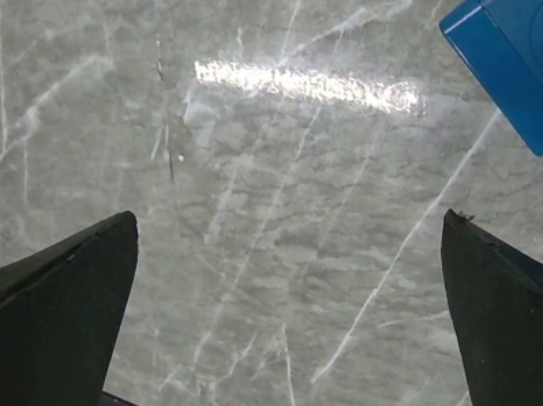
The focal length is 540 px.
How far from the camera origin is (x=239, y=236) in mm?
338

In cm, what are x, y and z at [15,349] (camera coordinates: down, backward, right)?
(2.5, -9.5, -4.3)

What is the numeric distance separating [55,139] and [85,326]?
0.282 m

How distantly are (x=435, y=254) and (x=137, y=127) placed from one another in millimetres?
192

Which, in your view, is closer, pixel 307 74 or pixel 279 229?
pixel 307 74

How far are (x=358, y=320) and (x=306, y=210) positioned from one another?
0.077 meters

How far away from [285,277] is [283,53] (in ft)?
0.458

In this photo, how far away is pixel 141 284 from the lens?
405 millimetres

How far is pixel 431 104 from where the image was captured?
0.797 ft

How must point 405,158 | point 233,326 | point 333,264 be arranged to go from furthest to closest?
point 233,326, point 333,264, point 405,158

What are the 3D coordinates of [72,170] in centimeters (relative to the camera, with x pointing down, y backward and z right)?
(-2.3, -38.1, -13.8)

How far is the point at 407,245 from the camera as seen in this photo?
28.5 cm

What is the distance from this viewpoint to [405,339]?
31.7cm

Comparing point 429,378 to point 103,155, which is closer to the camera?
point 429,378

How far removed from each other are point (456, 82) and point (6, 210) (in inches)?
14.31

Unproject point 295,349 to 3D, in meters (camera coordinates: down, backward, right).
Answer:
(0.096, -0.362, 0.016)

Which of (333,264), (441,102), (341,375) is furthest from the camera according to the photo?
(341,375)

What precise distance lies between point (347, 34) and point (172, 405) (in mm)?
348

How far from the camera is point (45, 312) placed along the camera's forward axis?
0.105m

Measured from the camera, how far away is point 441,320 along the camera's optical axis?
299 mm

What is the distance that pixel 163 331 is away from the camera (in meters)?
0.421

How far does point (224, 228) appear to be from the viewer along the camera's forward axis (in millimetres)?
340
